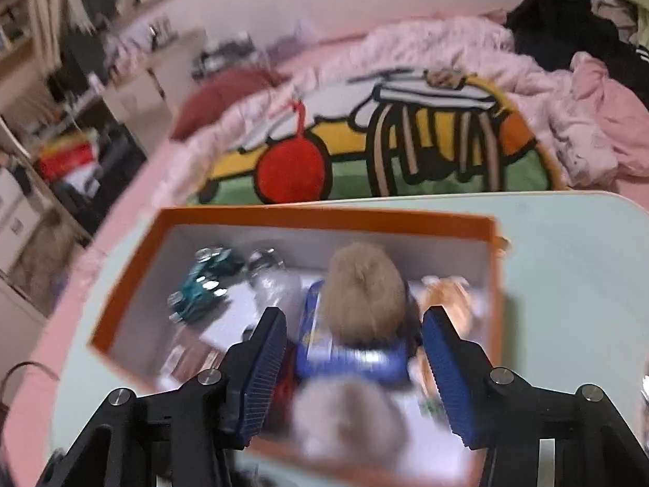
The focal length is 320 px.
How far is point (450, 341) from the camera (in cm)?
8.7
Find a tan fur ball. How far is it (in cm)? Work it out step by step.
Position in the image: (362, 295)
Endpoints: (363, 243), (363, 344)
Apparent size = 344 − 243 = 101 px
True size ≈ 5.6 cm
Distance from the camera = focal length × true size ÷ apparent size = 320 × 5.6 ÷ 101 = 17.7 cm
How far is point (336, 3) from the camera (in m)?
1.063
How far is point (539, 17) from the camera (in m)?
0.752
